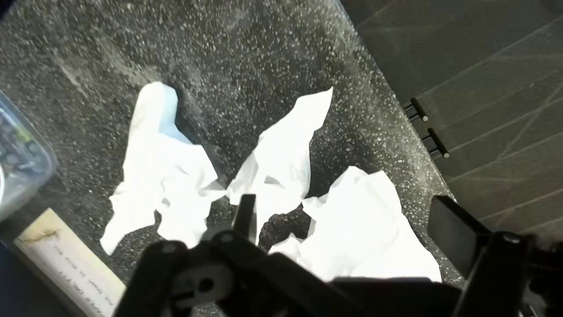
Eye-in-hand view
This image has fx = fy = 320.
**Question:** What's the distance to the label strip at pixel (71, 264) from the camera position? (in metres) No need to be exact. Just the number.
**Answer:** 0.50

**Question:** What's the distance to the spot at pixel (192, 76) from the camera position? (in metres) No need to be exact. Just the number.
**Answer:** 0.34

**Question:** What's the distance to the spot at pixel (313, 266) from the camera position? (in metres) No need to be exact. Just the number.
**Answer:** 0.35

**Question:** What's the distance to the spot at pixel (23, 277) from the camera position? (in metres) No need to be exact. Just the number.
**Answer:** 0.50

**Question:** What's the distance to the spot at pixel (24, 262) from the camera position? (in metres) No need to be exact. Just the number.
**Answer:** 0.51

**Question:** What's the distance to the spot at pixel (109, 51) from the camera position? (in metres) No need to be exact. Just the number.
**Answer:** 0.35

